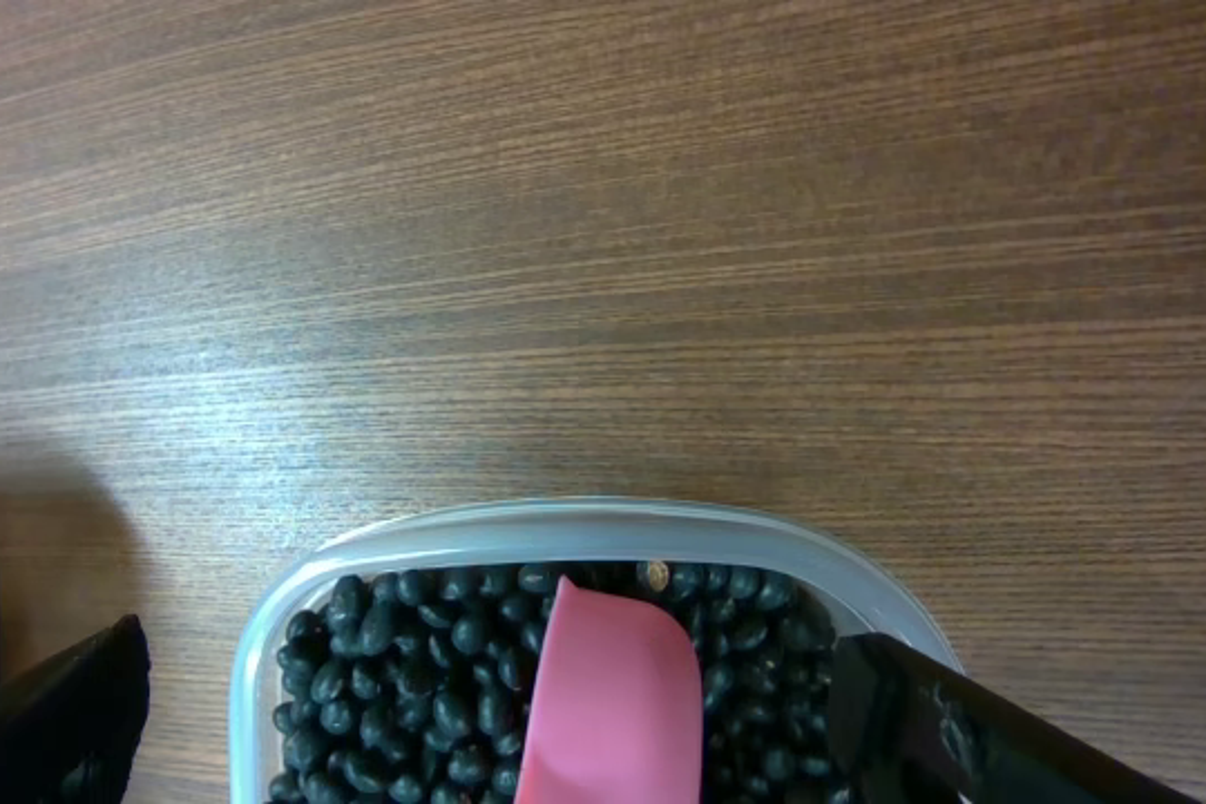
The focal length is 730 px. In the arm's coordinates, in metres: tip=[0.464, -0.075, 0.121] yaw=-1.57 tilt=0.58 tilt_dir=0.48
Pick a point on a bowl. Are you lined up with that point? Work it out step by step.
Bowl: at (592, 528)
Spot straight below the gripper: (597, 577)
Error right in the picture ≈ 0.002 m
Error up in the picture ≈ 0.013 m
Picture right, in the arm's axes = (cos(yaw), sin(yaw)) = (cos(-1.57), sin(-1.57)) = (0.001, -1.000)
Picture up, in the arm's axes = (-sin(yaw), cos(yaw)) = (1.000, 0.001)
Move = error right × picture right + error up × picture up = 0.002 × (0.001, -1.000) + 0.013 × (1.000, 0.001) = (0.013, -0.002) m
Target = tip + move = (0.464, -0.075) + (0.013, -0.002) = (0.477, -0.077) m
Distance to move = √(0.013² + (-0.002)²) = 0.013 m
Lined up (within 0.02 m)? 0.013 < 0.02, so yes
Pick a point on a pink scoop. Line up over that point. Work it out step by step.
Pink scoop: at (613, 726)
Spot straight below the gripper: (597, 577)
Error right in the picture ≈ 0.008 m
Error up in the picture ≈ -0.025 m
Picture right, in the arm's axes = (cos(yaw), sin(yaw)) = (cos(-1.57), sin(-1.57)) = (0.001, -1.000)
Picture up, in the arm's axes = (-sin(yaw), cos(yaw)) = (1.000, 0.001)
Move = error right × picture right + error up × picture up = 0.008 × (0.001, -1.000) + (-0.025) × (1.000, 0.001) = (-0.025, -0.008) m
Target = tip + move = (0.464, -0.075) + (-0.025, -0.008) = (0.439, -0.083) m
Distance to move = √((-0.025)² + (-0.008)²) = 0.026 m
Lined up already (within 0.02 m)? 0.026 ≥ 0.02, so no
